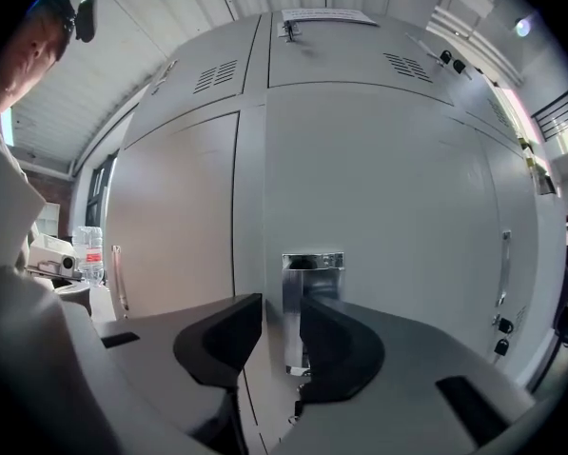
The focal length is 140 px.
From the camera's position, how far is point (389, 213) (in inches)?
3.90

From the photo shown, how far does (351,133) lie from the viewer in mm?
107

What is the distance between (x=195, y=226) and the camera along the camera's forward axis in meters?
0.126

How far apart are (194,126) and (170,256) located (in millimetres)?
154

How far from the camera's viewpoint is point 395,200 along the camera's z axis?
3.89 inches

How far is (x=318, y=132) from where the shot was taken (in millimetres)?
111

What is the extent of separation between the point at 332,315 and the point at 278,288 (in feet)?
0.183

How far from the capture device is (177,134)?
13.9 centimetres

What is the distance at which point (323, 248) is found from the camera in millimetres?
106

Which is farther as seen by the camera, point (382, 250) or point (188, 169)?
point (188, 169)

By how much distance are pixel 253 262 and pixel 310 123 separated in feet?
0.437

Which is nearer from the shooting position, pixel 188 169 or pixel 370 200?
pixel 370 200

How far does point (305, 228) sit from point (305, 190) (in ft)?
0.099

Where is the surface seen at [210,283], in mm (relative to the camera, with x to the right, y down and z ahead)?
(-67, 52, 121)

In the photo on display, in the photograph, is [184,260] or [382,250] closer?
[382,250]

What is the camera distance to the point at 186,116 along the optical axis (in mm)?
139

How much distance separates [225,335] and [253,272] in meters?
0.054

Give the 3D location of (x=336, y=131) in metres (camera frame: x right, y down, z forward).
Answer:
(0.047, -0.085, 0.109)

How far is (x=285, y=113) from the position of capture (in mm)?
117

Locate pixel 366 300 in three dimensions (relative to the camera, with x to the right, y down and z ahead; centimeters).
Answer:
(6.6, 5.8, 9.9)

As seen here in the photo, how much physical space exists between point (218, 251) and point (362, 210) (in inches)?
4.94
